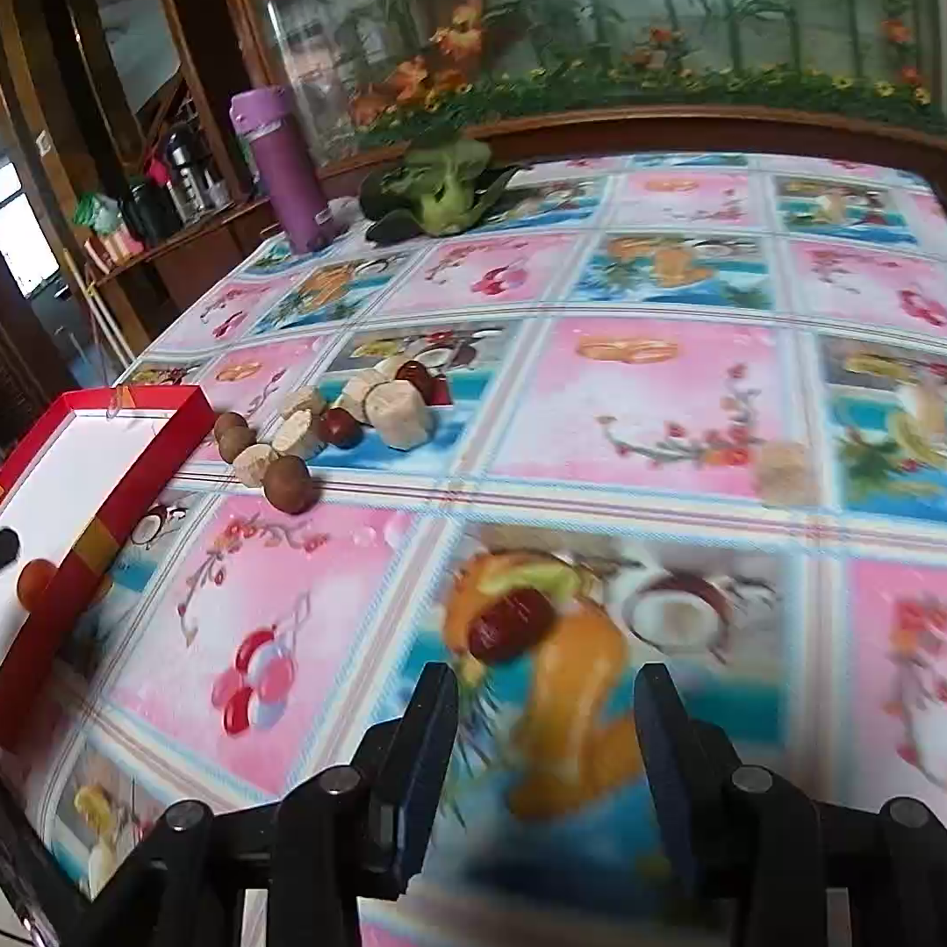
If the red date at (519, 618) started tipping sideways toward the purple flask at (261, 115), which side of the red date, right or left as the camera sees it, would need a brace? left
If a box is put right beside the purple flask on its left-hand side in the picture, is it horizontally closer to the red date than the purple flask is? no
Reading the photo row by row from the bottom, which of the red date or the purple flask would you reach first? the red date
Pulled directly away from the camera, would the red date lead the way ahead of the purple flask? no
